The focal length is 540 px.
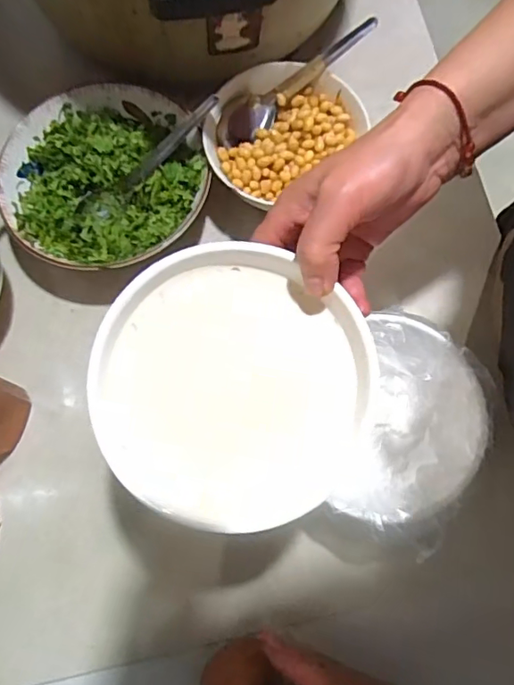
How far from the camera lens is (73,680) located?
41.5 centimetres

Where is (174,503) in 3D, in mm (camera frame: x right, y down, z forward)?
(-41, 80, 271)

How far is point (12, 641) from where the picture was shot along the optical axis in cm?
41.8

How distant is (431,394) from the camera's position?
41.7 cm

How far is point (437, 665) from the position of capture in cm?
41.2

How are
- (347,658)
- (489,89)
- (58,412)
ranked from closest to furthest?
1. (489,89)
2. (347,658)
3. (58,412)

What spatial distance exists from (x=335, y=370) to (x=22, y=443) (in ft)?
0.96

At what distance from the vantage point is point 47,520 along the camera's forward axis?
17.62 inches

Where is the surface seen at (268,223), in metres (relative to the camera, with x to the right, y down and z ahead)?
(0.007, -0.069, 0.313)

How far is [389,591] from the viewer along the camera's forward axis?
428 millimetres

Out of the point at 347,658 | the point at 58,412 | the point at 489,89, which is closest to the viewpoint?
the point at 489,89

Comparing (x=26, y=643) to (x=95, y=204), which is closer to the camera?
(x=26, y=643)

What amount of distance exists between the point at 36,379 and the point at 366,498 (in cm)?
29.4

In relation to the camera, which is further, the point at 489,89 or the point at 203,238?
the point at 203,238

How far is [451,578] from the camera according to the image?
0.43m

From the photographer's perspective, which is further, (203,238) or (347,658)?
(203,238)

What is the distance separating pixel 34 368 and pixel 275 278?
0.866ft

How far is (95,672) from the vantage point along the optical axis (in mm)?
418

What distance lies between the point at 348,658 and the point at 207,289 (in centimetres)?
30.7

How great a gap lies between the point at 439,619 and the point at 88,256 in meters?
0.40

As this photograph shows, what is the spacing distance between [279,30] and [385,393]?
1.079ft

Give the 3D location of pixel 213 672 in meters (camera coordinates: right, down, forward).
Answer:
(-0.031, 0.235, 0.390)

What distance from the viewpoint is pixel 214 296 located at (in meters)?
0.31
